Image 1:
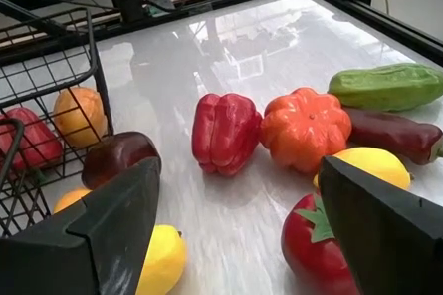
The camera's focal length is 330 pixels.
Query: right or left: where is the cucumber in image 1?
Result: right
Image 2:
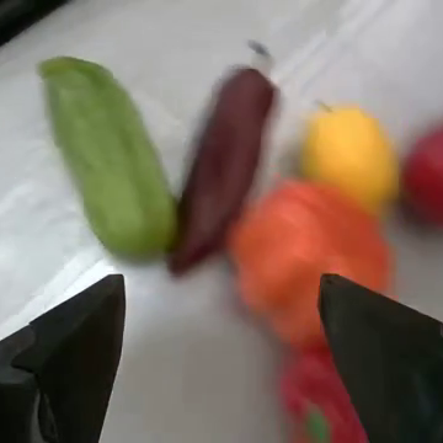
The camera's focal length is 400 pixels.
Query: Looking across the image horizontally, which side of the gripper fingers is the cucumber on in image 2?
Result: left
